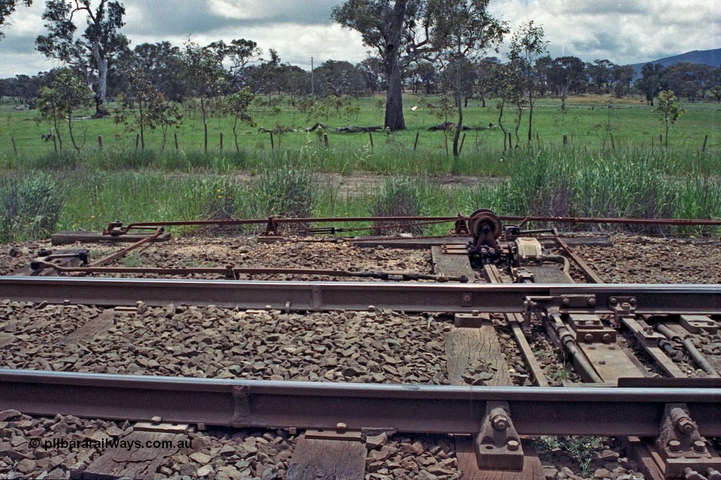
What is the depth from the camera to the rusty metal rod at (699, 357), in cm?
398.2
